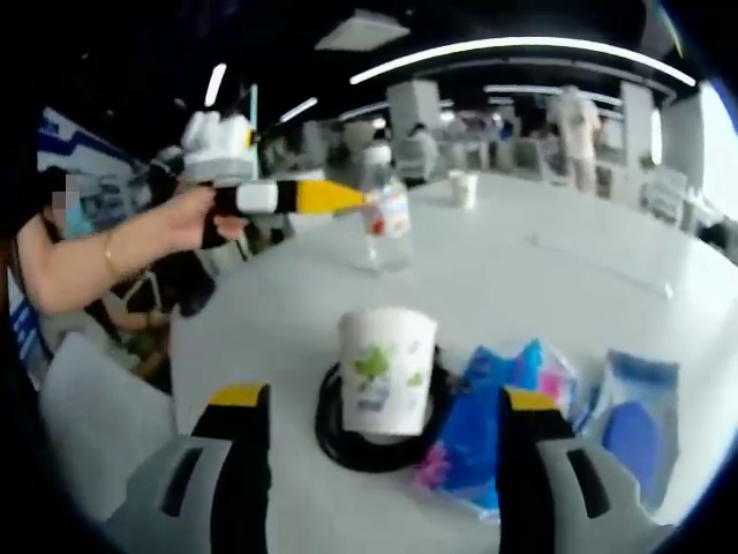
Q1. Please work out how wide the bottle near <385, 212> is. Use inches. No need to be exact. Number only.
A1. 2

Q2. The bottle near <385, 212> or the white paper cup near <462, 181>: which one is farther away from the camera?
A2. white paper cup

